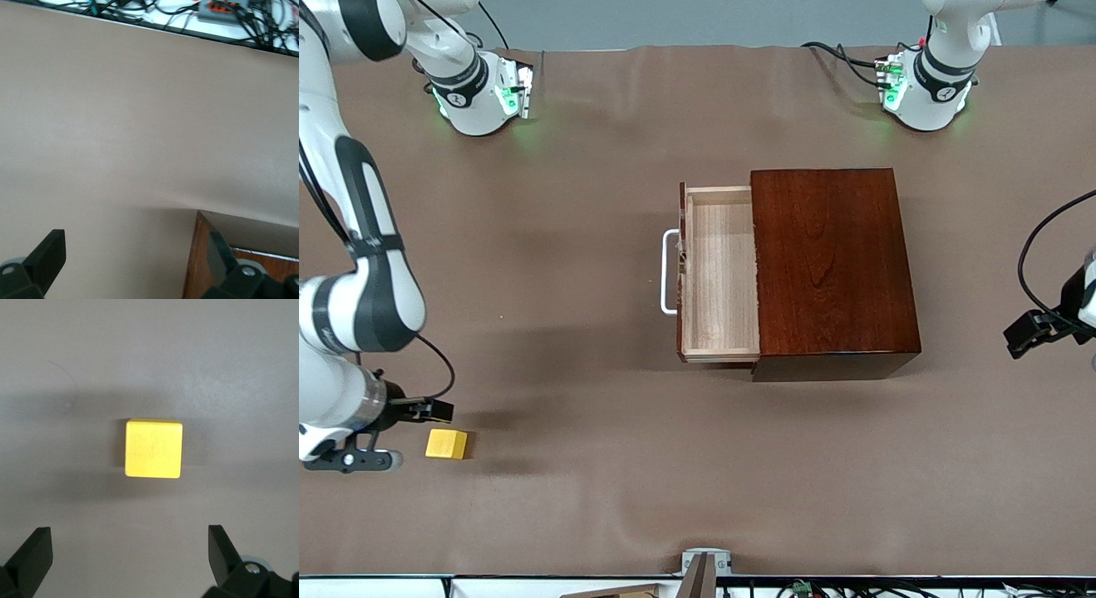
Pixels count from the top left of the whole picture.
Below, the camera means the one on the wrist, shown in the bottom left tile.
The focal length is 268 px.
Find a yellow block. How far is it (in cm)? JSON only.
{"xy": [154, 449], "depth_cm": 23.0}
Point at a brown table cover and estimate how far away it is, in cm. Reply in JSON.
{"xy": [270, 349], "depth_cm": 27.1}
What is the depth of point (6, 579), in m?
0.10
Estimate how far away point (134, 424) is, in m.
0.23
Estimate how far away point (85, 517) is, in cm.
29.6
